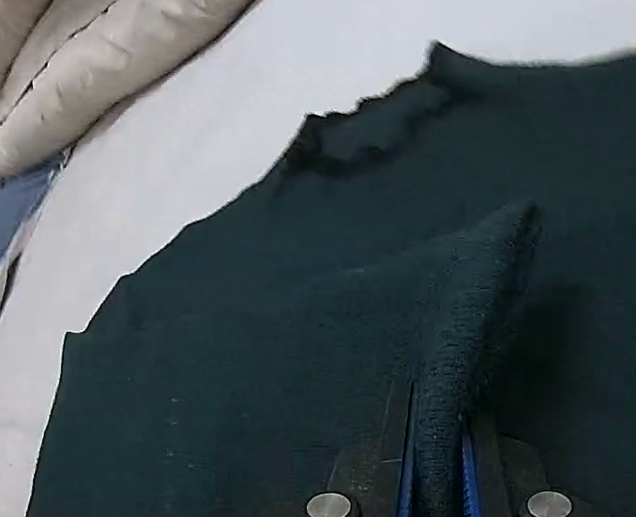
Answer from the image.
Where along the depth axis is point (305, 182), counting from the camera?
33.4 cm from the camera.
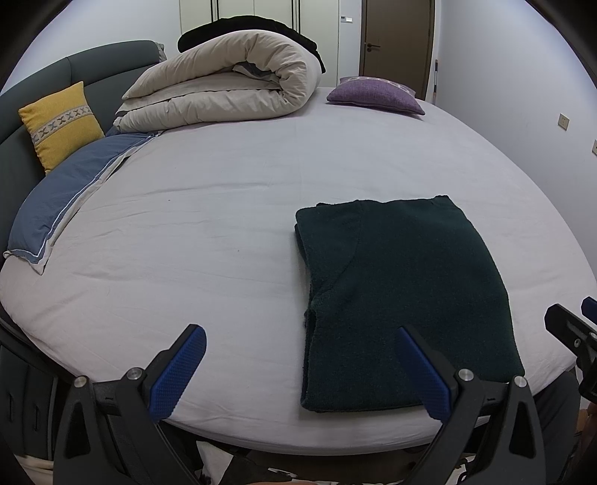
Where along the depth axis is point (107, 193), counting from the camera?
47.7 cm from the camera.
